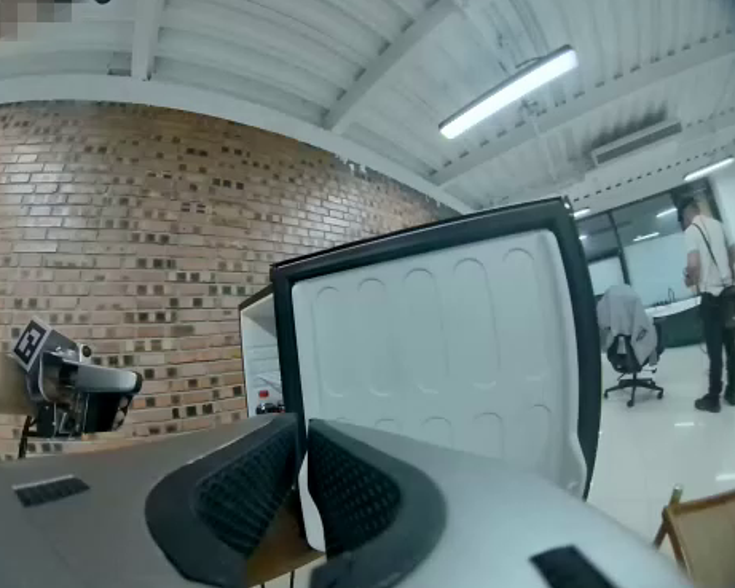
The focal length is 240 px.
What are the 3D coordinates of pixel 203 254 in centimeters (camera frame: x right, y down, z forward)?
(-78.1, -20.1, 97.1)

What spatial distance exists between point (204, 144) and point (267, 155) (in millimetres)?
399

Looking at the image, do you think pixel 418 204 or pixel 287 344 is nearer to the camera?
pixel 287 344

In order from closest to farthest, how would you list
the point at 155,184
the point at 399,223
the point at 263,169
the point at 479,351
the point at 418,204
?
the point at 479,351 < the point at 155,184 < the point at 263,169 < the point at 399,223 < the point at 418,204

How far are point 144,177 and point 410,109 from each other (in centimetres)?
218.1

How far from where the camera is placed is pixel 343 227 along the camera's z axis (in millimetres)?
1663

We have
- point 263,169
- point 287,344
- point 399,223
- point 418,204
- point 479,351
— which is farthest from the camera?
point 418,204

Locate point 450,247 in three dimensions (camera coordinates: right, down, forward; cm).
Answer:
(10.4, -5.7, 30.1)

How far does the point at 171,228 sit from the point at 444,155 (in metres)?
2.928

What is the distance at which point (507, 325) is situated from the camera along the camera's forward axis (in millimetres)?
275

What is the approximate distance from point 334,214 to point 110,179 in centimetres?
135.1

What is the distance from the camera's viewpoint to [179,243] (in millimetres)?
891

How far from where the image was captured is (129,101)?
2.293 ft

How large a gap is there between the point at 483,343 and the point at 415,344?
8.1cm

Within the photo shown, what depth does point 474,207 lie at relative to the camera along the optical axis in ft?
12.518

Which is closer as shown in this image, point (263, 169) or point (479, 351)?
point (479, 351)

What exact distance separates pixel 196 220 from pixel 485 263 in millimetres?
1229

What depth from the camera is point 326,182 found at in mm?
1628

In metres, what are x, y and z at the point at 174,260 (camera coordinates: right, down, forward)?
(-0.872, -0.162, 0.866)

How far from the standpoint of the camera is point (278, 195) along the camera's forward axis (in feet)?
4.347

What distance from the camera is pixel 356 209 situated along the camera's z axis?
179.0 cm

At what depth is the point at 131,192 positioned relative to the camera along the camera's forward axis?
73.3 cm

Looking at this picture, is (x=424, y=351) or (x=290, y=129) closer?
(x=424, y=351)
